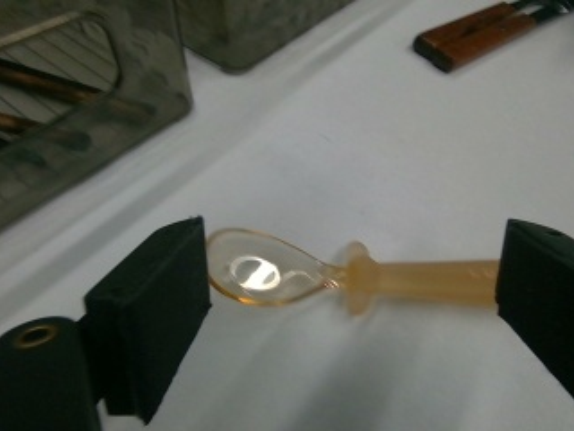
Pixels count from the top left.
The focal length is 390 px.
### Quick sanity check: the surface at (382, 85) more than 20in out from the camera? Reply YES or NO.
NO.

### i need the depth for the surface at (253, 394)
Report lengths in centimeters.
~12.5cm.

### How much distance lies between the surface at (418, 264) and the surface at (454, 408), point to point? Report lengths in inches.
~1.9in.

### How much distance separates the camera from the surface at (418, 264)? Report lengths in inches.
~5.5in.

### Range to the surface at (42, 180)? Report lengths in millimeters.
~155mm.

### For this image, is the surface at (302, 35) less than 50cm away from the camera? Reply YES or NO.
YES.

